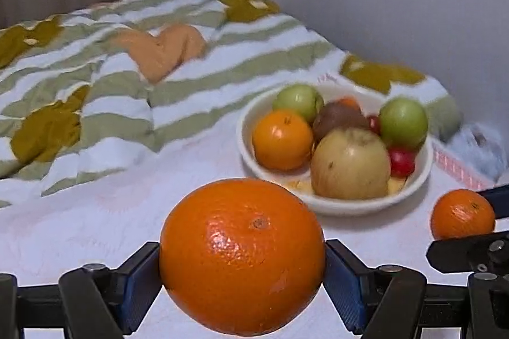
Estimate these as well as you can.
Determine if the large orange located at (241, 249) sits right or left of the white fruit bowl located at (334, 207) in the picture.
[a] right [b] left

b

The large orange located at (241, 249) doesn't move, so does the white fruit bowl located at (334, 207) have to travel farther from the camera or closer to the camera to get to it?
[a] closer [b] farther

a

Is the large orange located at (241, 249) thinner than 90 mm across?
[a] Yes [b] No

a

